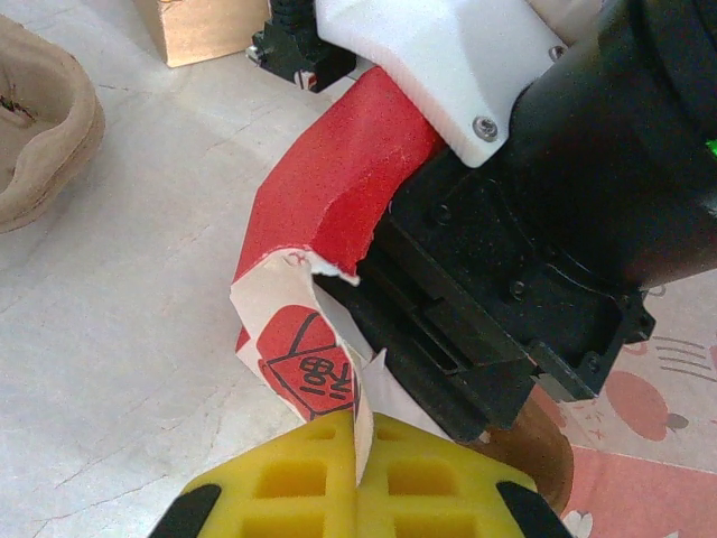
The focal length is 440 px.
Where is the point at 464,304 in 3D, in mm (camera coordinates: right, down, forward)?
(23, 7, 91)

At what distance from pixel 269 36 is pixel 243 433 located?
0.226m

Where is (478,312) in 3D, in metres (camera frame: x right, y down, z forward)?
(0.026, 0.008, 0.090)

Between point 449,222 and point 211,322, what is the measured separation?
217 mm

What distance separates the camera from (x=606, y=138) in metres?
0.076

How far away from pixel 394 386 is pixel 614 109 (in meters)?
0.081

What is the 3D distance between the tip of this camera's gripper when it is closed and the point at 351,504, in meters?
0.034

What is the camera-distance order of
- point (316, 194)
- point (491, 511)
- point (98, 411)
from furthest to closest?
point (98, 411)
point (316, 194)
point (491, 511)

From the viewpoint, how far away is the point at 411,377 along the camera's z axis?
116mm

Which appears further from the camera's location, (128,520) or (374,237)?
(128,520)

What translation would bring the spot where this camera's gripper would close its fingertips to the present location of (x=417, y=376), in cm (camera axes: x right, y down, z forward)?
(1.6, -0.7, 2.3)

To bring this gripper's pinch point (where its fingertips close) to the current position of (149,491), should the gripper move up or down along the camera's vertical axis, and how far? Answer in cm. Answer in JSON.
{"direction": "down", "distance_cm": 9.0}

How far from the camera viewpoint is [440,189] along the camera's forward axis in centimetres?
9.5

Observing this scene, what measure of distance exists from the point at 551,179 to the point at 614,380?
0.337m

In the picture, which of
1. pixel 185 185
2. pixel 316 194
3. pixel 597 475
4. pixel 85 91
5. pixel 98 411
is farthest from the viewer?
pixel 597 475

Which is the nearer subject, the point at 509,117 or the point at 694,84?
the point at 694,84

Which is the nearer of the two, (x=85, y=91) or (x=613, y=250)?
(x=613, y=250)

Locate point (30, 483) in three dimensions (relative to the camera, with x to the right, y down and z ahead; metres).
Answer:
(-0.171, 0.113, 0.232)

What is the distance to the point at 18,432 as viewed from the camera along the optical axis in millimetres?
234

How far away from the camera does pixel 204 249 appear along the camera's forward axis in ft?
0.930

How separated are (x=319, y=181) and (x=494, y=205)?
1.59 inches

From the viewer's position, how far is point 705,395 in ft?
1.241

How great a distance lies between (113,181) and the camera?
0.901ft

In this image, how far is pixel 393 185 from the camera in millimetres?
90

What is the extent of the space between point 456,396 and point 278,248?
2.58 inches

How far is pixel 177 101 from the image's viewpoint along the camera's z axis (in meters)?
0.297

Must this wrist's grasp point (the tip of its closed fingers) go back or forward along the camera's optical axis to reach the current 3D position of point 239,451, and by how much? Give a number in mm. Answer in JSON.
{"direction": "forward", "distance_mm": 173}
